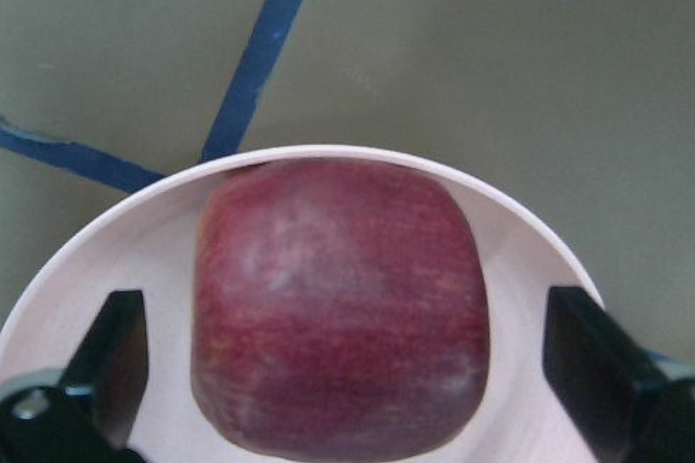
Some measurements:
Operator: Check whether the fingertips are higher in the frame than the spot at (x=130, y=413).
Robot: Yes.
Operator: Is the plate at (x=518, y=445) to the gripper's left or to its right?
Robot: Right.
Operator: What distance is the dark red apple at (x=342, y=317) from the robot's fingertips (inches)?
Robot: 1.0 inches.
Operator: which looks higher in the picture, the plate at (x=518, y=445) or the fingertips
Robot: The fingertips.
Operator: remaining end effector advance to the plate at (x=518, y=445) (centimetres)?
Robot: 6.0 centimetres.
